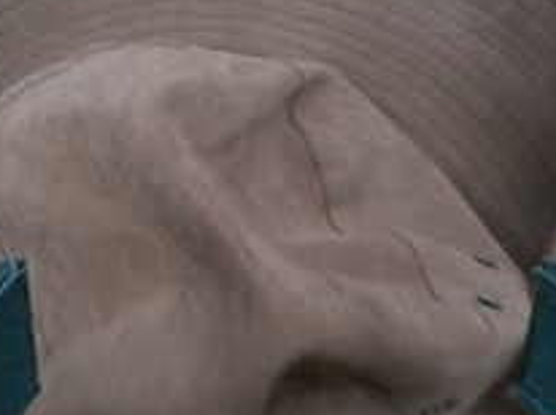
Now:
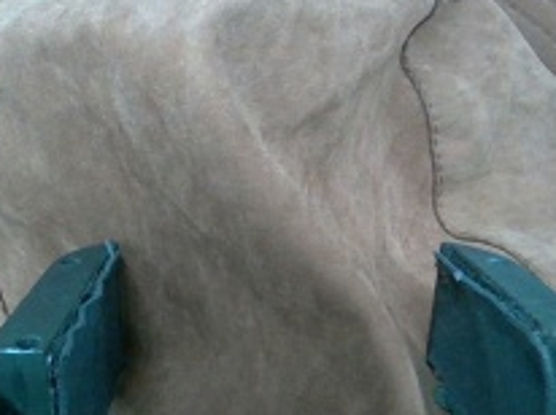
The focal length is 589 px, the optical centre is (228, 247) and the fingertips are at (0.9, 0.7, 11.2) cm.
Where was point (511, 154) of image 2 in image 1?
[377, 183]
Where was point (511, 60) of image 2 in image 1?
[367, 121]
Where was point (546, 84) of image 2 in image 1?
[396, 137]
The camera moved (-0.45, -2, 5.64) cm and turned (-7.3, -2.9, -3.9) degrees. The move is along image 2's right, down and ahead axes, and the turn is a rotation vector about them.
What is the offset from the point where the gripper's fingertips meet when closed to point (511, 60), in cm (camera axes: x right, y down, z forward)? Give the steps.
Same point in image 1: (367, 121)
Lens distortion: small
Corrected for the turn = (367, 121) rotated by (7.3, 2.9, 3.9) degrees = (416, 49)
Disparity in x = 416 − 511 = -95 px
Pixels from centre = 416 − 228 = 188 px
Depth = (focal length × move right − pixels from centre × move ahead) ÷ disparity = (589 × (-0.45) − 188 × 5.64) ÷ (-95) = (-265.05 − 1060.32) ÷ (-95) = -1325.37 ÷ (-95) = 14.0 cm
Right of the camera = (x − centre x) × depth ÷ focal length = (511 − 228) × 14.0 ÷ 589 = 6.7 cm
Down from the camera = (y − centre y) × depth ÷ focal length = (60 − 247) × 14.0 ÷ 589 = -4.4 cm
From the fingertips = (right, down, depth) − fingertips = (6.7, -4.4, 14.0) − (0.9, 0.7, 11.2) = (5.8, -5.1, 2.8) cm
If I closed now, would that point be between the fingertips? no
